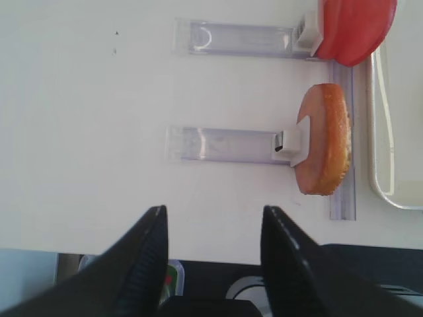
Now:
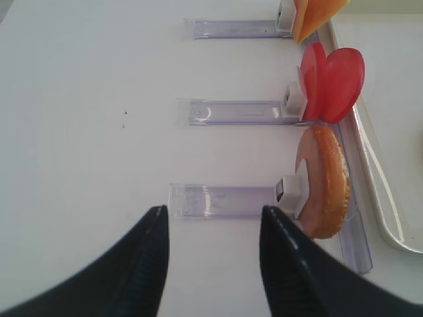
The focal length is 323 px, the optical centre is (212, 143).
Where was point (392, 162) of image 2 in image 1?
[400, 109]
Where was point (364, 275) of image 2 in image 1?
[347, 220]
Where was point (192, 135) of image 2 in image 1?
[190, 66]
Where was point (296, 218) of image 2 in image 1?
[291, 167]
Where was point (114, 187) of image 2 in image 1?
[109, 123]
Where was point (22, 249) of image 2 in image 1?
[24, 181]
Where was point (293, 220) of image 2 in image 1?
[288, 166]
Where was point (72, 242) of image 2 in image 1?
[72, 177]
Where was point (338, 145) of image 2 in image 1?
[347, 116]
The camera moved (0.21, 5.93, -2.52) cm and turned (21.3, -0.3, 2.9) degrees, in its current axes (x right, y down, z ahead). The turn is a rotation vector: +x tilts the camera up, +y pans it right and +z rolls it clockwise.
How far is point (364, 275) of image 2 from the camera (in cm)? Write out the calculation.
Same point in image 1: (347, 220)
Lens distortion: small
Without the rotation = (347, 220) rotated by (-21.3, 0.3, -2.9) degrees = (381, 358)
Parallax in y = 358 − 275 = 83 px
Pixels from centre = 358 − 143 = 215 px
Depth = (focal length × move down − pixels from centre × move ahead) ÷ parallax = (323 × 5.93 − 215 × (-2.52)) ÷ 83 = (1915.39 − (-541.8)) ÷ 83 = 2457.19 ÷ 83 = 29.6 cm
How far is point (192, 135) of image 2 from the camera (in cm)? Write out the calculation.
Same point in image 1: (190, 66)
Lens distortion: small
Without the rotation = (190, 66) rotated by (-21.3, 0.3, -2.9) degrees = (191, 189)
Parallax in y = 189 − 135 = 54 px
Pixels from centre = 189 − 143 = 46 px
Depth = (focal length × move down − pixels from centre × move ahead) ÷ parallax = (323 × 5.93 − 46 × (-2.52)) ÷ 54 = (1915.39 − (-115.92)) ÷ 54 = 2031.31 ÷ 54 = 37.6 cm
